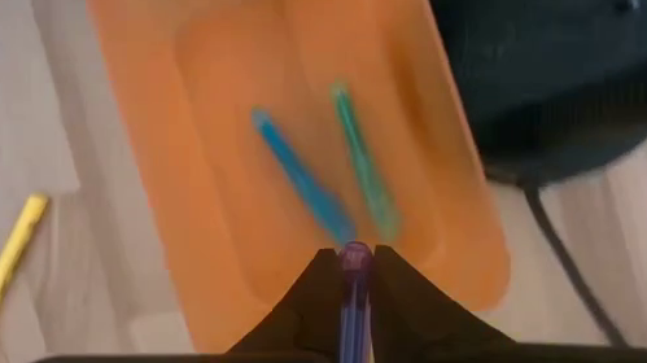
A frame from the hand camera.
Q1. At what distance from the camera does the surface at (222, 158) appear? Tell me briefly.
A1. Looks like 23.0 cm.

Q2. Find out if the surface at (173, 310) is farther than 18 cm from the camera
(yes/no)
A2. Yes.

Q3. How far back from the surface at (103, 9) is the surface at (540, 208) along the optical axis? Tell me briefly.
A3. Estimated 4.7 cm.

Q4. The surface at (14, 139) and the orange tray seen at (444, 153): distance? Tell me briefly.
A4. roughly 23.9 cm

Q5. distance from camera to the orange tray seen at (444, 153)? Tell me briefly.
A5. Somewhere near 21.9 cm.

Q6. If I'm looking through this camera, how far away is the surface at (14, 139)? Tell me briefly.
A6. Looks like 23.4 cm.

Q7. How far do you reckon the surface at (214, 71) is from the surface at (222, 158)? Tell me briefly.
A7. ~4.8 cm

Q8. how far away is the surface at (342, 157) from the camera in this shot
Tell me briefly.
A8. 22.8 cm from the camera.

